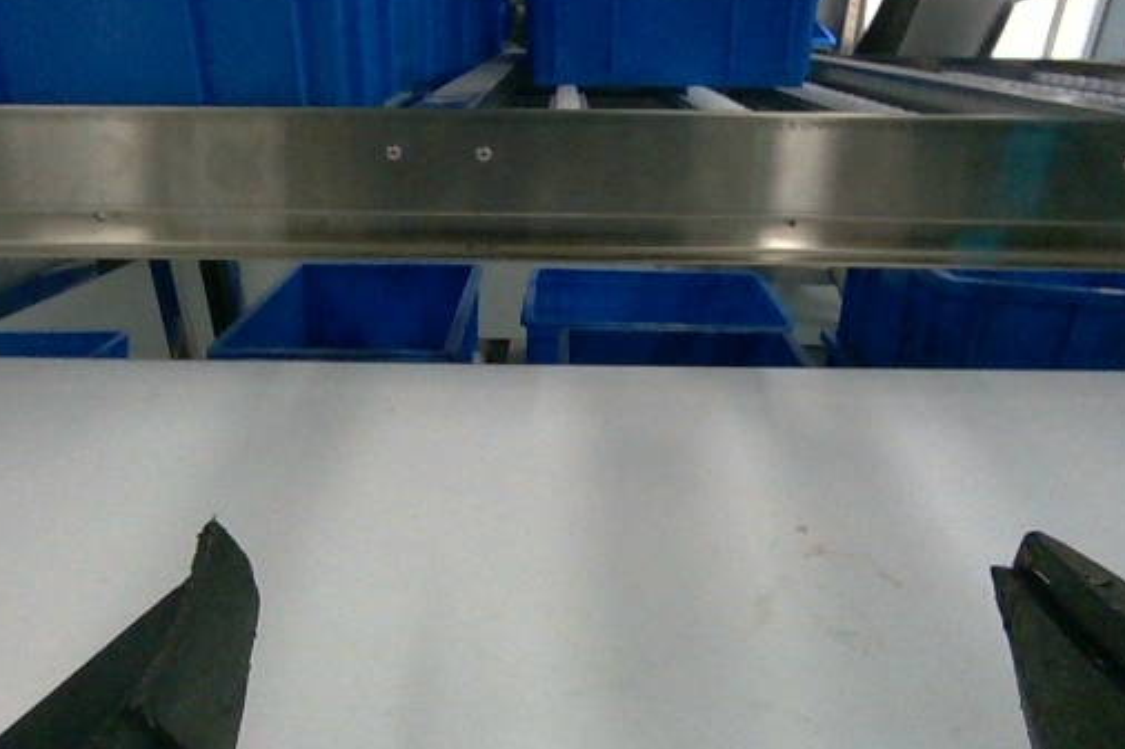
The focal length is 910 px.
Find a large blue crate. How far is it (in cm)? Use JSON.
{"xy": [630, 3], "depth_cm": 97.2}
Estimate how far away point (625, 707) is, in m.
0.393
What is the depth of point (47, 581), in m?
0.456
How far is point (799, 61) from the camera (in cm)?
99.6
